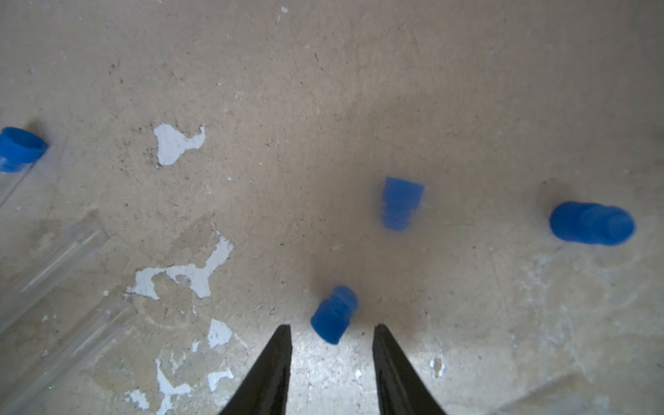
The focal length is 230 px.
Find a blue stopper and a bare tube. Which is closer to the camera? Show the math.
Blue stopper: pixel (593, 223), depth ≈ 8.7 cm
Bare tube: pixel (107, 324), depth ≈ 13.2 cm
Compare the depths: 8.7 < 13.2
Closer: blue stopper
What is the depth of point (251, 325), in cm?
12.2
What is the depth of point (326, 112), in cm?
11.3
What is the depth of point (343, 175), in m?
0.113
